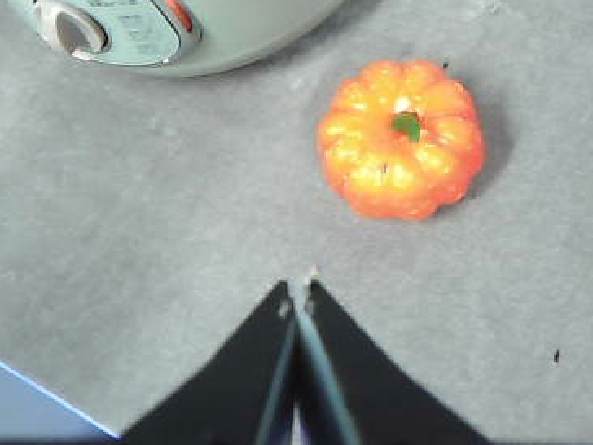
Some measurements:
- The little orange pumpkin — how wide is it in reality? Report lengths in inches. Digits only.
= 3.1
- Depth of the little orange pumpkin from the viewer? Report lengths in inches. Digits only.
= 13.7
